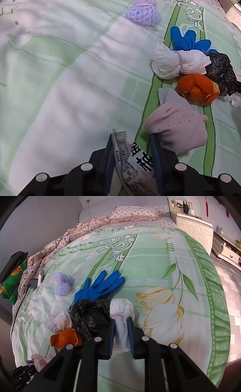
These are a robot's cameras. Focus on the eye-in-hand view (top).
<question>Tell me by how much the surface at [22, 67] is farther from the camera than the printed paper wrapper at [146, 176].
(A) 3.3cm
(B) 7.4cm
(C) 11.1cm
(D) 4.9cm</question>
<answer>A</answer>
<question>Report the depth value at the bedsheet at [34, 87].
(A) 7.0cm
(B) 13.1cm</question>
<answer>B</answer>
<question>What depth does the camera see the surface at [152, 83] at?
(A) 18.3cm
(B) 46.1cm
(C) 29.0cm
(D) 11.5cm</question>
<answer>A</answer>
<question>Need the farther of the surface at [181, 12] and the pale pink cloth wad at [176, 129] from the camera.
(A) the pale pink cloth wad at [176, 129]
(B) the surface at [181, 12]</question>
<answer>B</answer>
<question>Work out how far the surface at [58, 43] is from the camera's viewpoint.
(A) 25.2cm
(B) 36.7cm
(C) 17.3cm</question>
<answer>C</answer>
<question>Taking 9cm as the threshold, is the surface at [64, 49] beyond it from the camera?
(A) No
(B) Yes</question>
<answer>B</answer>
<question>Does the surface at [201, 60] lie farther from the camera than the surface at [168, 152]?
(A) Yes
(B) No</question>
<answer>A</answer>
